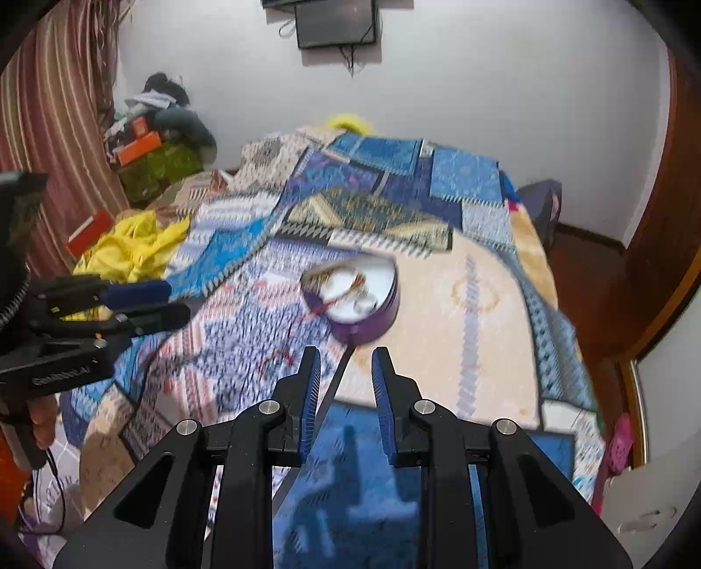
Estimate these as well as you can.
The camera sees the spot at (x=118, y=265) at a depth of 0.50 metres.
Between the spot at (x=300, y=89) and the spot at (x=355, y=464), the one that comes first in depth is the spot at (x=355, y=464).
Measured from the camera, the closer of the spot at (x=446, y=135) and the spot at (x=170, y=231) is the spot at (x=170, y=231).
